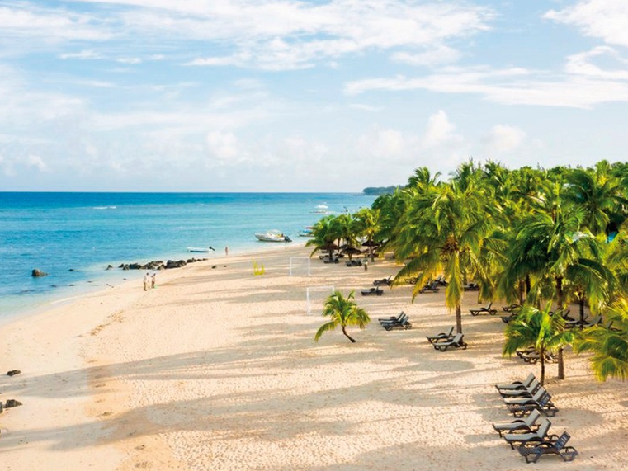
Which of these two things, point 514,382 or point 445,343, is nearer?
point 514,382

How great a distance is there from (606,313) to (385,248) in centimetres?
2177

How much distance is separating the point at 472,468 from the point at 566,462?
2.05 m

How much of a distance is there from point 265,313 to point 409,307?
7.11 meters

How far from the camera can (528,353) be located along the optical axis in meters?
19.6

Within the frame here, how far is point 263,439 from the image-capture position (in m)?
14.6

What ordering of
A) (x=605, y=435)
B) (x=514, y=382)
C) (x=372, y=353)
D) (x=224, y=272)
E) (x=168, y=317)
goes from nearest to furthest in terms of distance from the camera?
(x=605, y=435), (x=514, y=382), (x=372, y=353), (x=168, y=317), (x=224, y=272)

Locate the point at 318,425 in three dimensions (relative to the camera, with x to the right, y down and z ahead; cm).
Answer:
(11, 489, 1522)

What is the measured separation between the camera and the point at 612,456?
42.0ft

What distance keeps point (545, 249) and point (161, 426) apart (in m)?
11.9

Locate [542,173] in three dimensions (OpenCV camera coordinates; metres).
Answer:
(16.36, -4.41, 42.47)

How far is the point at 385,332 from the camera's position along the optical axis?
79.0 ft

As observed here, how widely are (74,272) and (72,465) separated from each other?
4026 centimetres

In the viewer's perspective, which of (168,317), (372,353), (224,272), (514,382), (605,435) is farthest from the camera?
(224,272)

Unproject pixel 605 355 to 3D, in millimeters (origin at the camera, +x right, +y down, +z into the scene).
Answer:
(6471, 2662, 13041)

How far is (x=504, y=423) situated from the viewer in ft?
47.5

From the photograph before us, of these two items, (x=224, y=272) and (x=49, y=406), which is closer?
(x=49, y=406)

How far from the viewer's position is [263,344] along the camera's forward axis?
23157 millimetres

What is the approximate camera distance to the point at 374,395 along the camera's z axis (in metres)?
17.0

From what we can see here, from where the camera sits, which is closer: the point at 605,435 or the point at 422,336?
the point at 605,435

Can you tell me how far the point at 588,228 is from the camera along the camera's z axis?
25689mm

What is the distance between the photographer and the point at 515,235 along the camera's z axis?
1925 centimetres

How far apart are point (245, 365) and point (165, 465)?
22.8 feet
